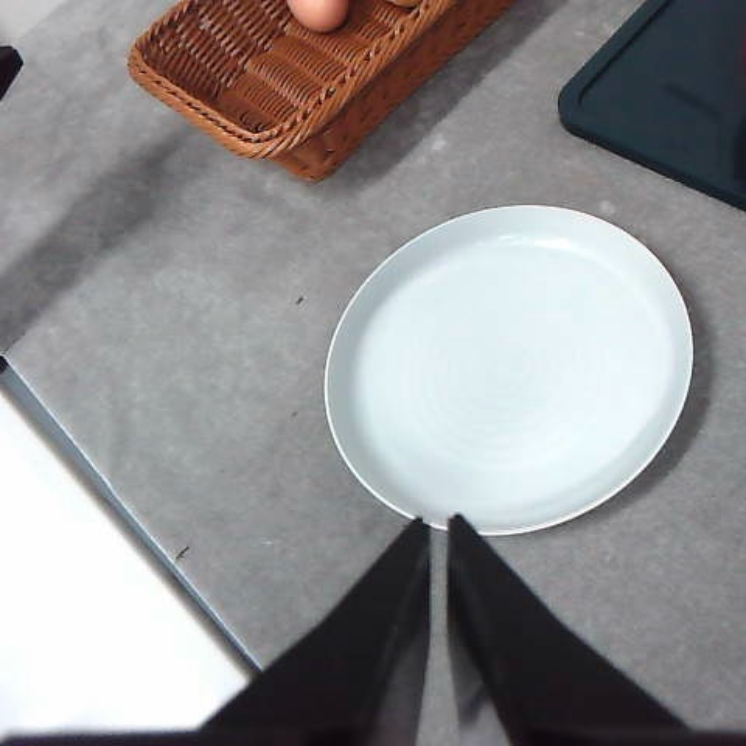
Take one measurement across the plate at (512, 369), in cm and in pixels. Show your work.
Physical size ~ 18.3 cm
Opposite edges: (335, 332), (682, 404)
Apparent size = sqrt((682 - 335)**2 + (404 - 332)**2) = 354 px
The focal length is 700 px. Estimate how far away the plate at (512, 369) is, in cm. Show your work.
Depth = focal length * physical size / apparent size = 700 * 18.3 / 354 = 36.2 cm
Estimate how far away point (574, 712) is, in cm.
6.8
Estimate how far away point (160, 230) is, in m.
0.491
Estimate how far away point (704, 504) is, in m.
0.307
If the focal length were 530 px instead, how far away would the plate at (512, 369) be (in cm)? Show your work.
Depth = focal length * physical size / apparent size = 530 * 18.3 / 354 = 27.4 cm
